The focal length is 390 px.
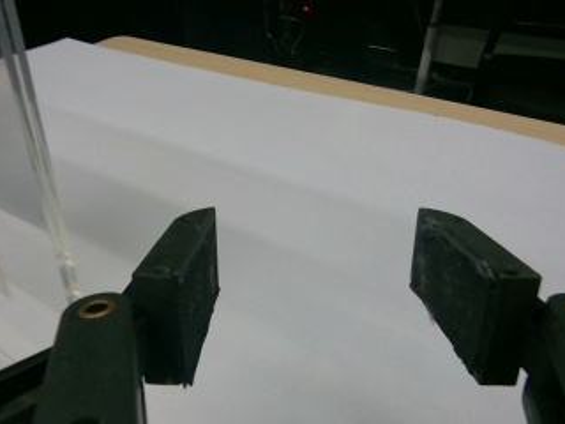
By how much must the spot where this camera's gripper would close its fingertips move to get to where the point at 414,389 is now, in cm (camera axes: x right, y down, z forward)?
(6.0, 8.6, 8.7)

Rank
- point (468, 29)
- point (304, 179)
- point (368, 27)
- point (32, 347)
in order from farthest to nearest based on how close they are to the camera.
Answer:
point (368, 27)
point (468, 29)
point (304, 179)
point (32, 347)

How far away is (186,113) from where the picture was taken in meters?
0.438

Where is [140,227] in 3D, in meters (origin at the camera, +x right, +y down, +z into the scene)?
(-0.110, 0.012, 0.297)

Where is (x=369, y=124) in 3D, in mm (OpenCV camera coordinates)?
(92, -92, 403)

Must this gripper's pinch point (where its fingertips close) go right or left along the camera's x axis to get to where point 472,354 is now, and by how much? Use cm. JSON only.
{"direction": "right", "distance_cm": 2.8}

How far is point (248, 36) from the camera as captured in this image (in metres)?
1.694

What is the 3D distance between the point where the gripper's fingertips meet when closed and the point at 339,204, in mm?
203

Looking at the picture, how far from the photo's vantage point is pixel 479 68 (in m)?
1.009

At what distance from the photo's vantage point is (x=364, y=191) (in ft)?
1.057

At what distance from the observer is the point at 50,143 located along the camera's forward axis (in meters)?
0.396

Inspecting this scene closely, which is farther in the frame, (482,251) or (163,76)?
(163,76)

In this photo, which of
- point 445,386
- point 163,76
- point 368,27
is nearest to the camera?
point 445,386

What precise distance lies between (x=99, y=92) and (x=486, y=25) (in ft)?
5.058

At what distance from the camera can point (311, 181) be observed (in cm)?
33.5

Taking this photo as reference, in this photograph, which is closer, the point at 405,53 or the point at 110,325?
the point at 110,325

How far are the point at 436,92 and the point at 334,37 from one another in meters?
0.564

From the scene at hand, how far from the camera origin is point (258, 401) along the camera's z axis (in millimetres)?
196

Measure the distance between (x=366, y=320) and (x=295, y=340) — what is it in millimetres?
45

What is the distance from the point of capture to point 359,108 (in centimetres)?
43.0

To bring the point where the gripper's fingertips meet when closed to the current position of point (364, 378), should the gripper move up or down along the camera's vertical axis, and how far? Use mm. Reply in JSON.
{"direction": "down", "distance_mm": 83}

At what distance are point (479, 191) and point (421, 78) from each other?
4.965ft

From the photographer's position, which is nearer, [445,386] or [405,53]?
[445,386]

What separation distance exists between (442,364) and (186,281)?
0.615 feet

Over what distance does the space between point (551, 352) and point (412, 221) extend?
24.0cm

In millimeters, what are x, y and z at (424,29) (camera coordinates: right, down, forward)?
(651, -838, 1746)

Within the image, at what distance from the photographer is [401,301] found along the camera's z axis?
0.791 ft
